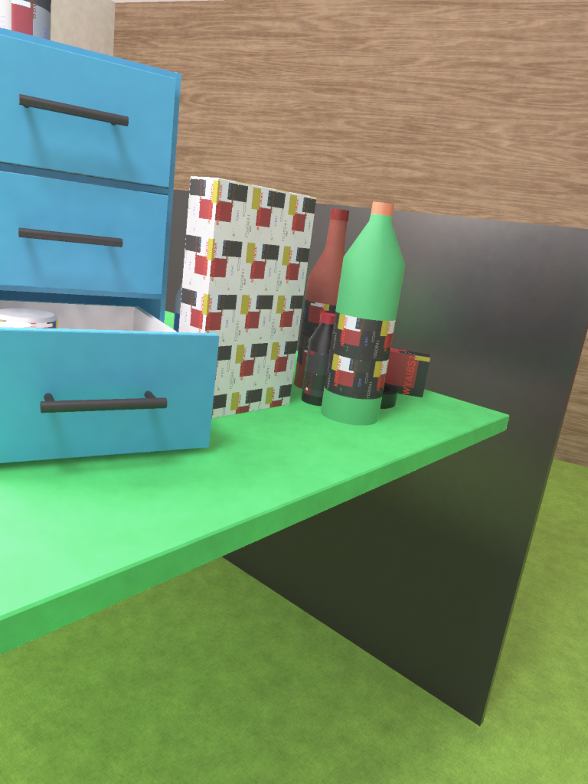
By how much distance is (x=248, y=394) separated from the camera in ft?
2.743

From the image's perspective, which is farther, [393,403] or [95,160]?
[393,403]

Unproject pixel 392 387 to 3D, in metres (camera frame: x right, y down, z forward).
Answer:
(0.168, -0.007, 0.998)

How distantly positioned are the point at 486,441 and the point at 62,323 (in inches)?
37.92

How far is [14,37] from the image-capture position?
0.650 metres

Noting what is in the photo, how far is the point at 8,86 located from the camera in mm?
660

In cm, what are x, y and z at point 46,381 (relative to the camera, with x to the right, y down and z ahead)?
(-23.9, -1.0, 56.5)

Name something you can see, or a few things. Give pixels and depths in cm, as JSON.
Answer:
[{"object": "box", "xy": [246, 286], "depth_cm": 77.7}]

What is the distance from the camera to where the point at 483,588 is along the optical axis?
55.79 inches

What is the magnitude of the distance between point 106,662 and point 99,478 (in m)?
1.154

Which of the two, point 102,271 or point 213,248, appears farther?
point 102,271

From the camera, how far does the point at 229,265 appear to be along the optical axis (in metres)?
0.745

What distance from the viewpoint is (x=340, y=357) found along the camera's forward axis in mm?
837

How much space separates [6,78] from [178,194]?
1354 millimetres

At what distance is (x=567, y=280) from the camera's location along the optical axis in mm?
1209

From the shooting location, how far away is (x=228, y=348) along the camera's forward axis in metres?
0.784

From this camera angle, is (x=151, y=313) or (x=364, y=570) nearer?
(x=151, y=313)

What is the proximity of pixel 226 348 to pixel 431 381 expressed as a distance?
788 millimetres
